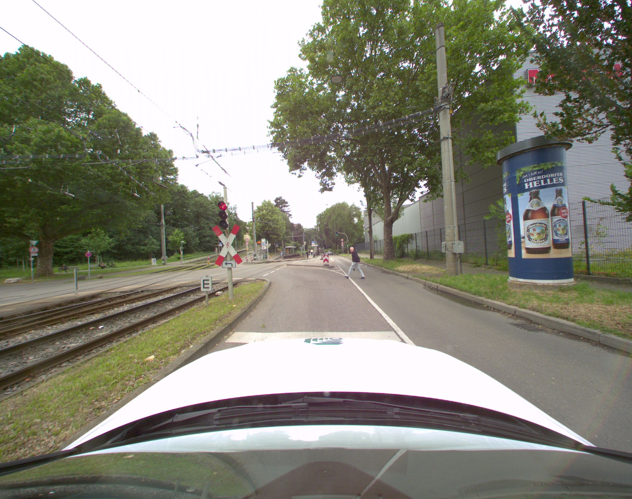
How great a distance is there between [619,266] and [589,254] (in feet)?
2.53

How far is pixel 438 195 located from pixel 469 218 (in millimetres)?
6394

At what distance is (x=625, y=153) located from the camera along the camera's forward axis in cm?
386

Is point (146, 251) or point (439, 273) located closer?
point (439, 273)

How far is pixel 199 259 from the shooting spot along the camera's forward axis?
53880mm

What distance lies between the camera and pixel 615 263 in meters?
8.30

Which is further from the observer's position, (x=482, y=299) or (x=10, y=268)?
(x=10, y=268)

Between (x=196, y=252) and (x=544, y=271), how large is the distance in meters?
68.8

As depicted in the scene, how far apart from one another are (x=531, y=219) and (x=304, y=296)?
6.98m

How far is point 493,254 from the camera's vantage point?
41.0 ft

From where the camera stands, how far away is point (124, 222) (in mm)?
28868

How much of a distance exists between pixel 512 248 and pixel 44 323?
1343 centimetres

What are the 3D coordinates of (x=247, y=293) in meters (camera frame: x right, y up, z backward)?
(-2.44, -1.48, -7.89)

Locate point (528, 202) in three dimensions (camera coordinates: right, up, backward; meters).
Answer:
(5.79, 1.24, -6.59)

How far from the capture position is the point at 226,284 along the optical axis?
12304 millimetres

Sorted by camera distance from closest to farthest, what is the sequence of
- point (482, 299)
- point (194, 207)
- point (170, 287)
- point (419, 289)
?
point (482, 299), point (419, 289), point (170, 287), point (194, 207)

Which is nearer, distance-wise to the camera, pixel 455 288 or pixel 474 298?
pixel 474 298

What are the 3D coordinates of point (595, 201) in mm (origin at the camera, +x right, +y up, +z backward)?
(4593, 764, -3954)

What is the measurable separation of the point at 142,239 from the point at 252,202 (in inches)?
1072

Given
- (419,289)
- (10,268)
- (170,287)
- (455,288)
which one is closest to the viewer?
(455,288)

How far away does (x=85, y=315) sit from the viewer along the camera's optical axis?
7.41 meters

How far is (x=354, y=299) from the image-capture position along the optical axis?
23.8 ft

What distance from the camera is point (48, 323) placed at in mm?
6576
